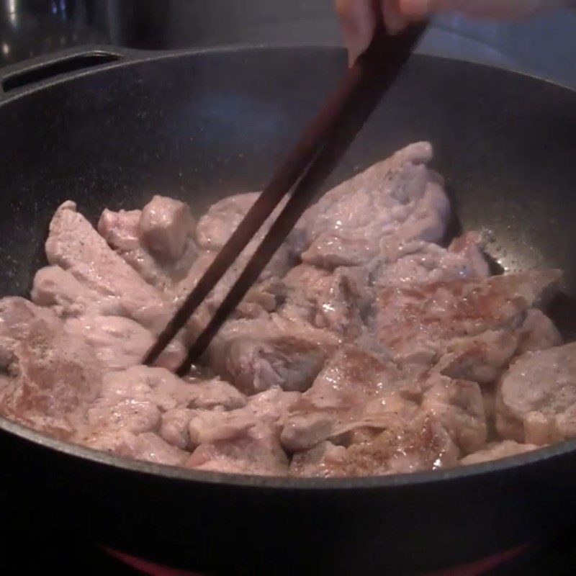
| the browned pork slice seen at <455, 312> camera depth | 49.8 cm |
